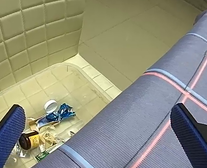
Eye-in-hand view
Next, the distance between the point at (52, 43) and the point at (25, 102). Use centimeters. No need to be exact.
20 centimeters
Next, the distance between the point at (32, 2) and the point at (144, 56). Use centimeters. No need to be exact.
114 centimeters
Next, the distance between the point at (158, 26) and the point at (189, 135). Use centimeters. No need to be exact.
179 centimeters
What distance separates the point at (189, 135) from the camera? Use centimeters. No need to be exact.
9 centimeters
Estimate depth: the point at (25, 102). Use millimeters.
517 millimeters
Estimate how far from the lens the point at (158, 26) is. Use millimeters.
1706 millimeters
